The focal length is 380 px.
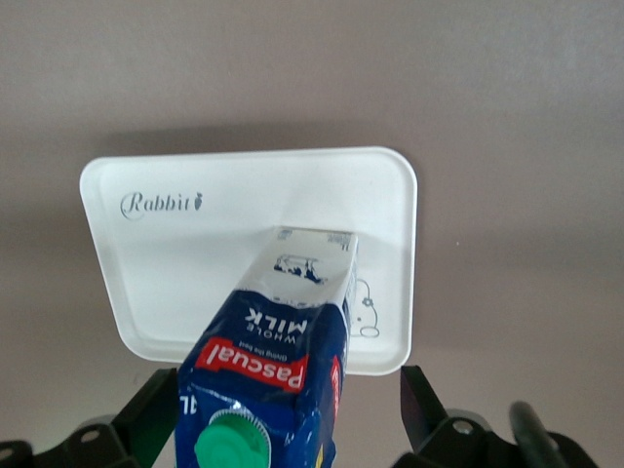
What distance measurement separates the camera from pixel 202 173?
1.087ft

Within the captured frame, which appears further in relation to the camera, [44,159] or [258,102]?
[44,159]

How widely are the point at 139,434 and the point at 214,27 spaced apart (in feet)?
0.945

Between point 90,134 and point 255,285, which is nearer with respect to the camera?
point 255,285

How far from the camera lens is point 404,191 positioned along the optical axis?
31.0 cm

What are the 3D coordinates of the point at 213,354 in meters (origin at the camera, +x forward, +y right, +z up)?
(0.185, -0.050, -0.059)

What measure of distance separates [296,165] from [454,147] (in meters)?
0.128

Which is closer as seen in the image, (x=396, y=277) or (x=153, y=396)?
(x=153, y=396)

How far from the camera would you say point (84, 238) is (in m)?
0.380

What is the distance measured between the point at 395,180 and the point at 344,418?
0.270 m

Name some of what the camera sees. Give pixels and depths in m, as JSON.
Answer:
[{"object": "carton", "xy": [278, 351], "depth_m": 0.193}]

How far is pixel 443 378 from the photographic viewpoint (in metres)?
0.375

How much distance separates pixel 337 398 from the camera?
0.216m

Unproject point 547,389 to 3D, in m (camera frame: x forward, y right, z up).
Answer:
(0.361, 0.225, -0.149)

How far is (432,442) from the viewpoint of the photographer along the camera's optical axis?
0.325 ft

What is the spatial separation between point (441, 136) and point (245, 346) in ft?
0.711

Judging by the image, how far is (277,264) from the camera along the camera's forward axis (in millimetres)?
269

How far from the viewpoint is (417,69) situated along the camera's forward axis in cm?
28.2
